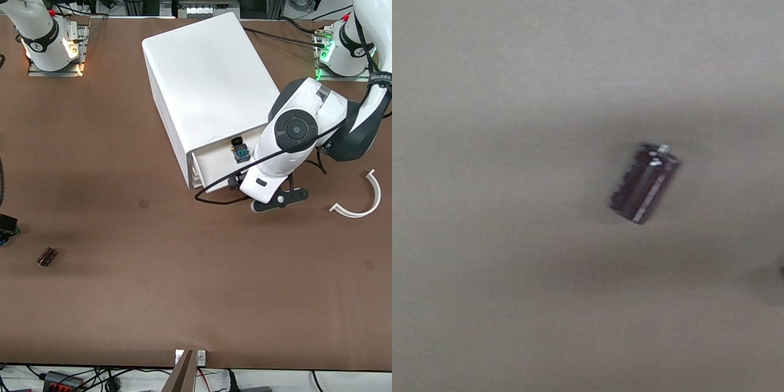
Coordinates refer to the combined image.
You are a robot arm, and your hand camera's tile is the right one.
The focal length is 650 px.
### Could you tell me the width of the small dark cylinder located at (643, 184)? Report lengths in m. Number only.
0.031

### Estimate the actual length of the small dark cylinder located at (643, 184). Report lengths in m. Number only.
0.058

